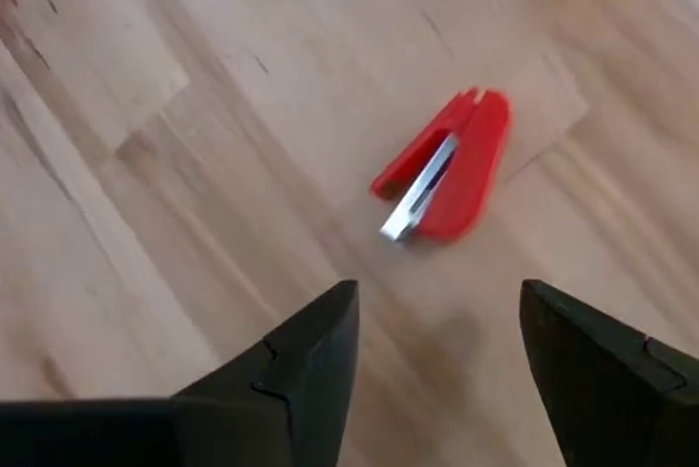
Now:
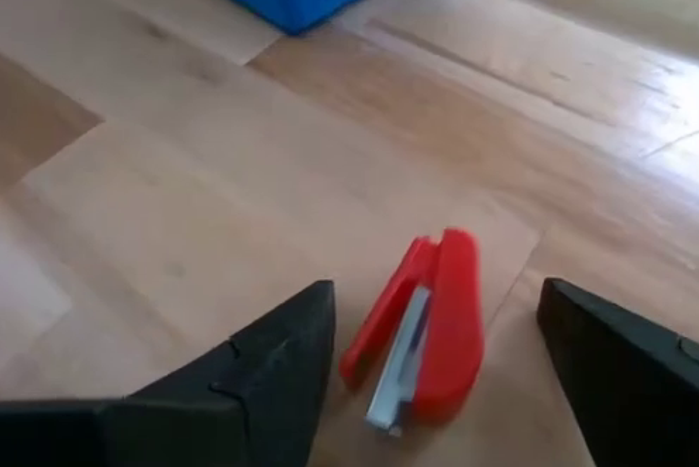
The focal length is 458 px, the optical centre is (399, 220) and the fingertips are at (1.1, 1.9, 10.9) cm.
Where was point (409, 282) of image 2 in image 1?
[443, 131]
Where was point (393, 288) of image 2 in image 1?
[428, 133]
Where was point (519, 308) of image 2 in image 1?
[542, 174]
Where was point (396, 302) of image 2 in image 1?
[428, 145]
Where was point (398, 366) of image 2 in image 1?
[414, 198]
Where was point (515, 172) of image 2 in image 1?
[594, 29]
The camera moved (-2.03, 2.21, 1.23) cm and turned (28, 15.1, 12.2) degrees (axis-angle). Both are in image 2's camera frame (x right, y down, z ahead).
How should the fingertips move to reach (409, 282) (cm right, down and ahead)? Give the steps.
Same point in image 1: (443, 131)
Lens distortion: small
With the camera's turn undone = (443, 131) rotated by (-28, -15.1, -12.2) degrees = (324, 366)
Parallax in x = 324 - 409 = -85 px
Pixels from centre = 324 - 399 = -75 px
Depth = (focal length × move right - pixels from centre × move ahead) / parallax = (458 × (-2.03) - (-75) × 1.23) / (-85) = (-929.74 - (-92.25)) / (-85) = -837.49 / (-85) = 9.9 cm
Right of the camera = (x - centre x) × depth / focal length = (409 - 399) × 9.9 / 458 = 0.2 cm
Down from the camera = (y - centre y) × depth / focal length = (282 - 220) × 9.9 / 458 = 1.3 cm
From the fingertips = (right, down, depth) - fingertips = (0.2, 1.3, 9.9) - (1.1, 1.9, 10.9) = (-0.9, -0.6, -1.0) cm
Would closing now pinch that exact spot? yes
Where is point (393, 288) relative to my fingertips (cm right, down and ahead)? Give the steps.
Same point in image 1: (428, 133)
Lens distortion: small
With the camera's turn undone = (428, 133) rotated by (-28, -15.1, -12.2) degrees = (309, 372)
Parallax in x = 309 - 393 = -84 px
Pixels from centre = 309 - 399 = -90 px
Depth = (focal length × move right - pixels from centre × move ahead) / parallax = (458 × (-2.03) - (-90) × 1.23) / (-84) = (-929.74 - (-110.7)) / (-84) = -819.04 / (-84) = 9.8 cm
Right of the camera = (x - centre x) × depth / focal length = (393 - 399) × 9.8 / 458 = -0.1 cm
Down from the camera = (y - centre y) × depth / focal length = (288 - 220) × 9.8 / 458 = 1.5 cm
From the fingertips = (right, down, depth) - fingertips = (-0.1, 1.5, 9.8) - (1.1, 1.9, 10.9) = (-1.2, -0.4, -1.1) cm
Would closing now pinch that exact spot? yes
